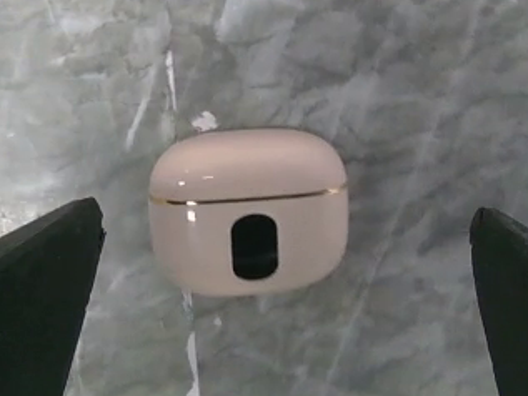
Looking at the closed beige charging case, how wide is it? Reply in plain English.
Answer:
The width across the closed beige charging case works out to 0.053 m.
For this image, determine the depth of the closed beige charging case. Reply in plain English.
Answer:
From the lens, the closed beige charging case is about 0.170 m away.
